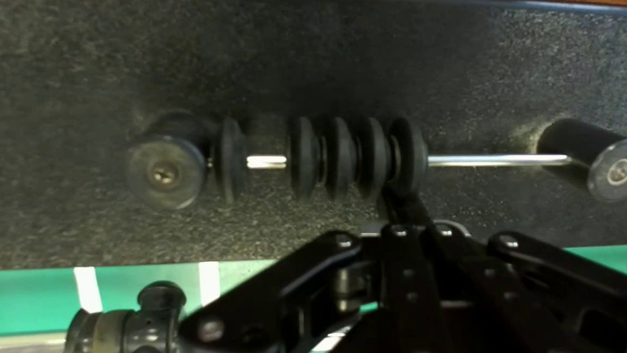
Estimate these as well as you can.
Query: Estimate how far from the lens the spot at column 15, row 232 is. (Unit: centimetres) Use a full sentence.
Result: The spot at column 15, row 232 sits 15.8 cm from the camera.
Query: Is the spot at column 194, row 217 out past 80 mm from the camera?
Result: Yes
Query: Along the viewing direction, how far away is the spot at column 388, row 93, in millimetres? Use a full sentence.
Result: The spot at column 388, row 93 is at a depth of 160 mm.
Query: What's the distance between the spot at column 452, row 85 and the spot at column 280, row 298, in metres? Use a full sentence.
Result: The distance from the spot at column 452, row 85 to the spot at column 280, row 298 is 0.116 m.
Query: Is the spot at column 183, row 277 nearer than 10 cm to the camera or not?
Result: No
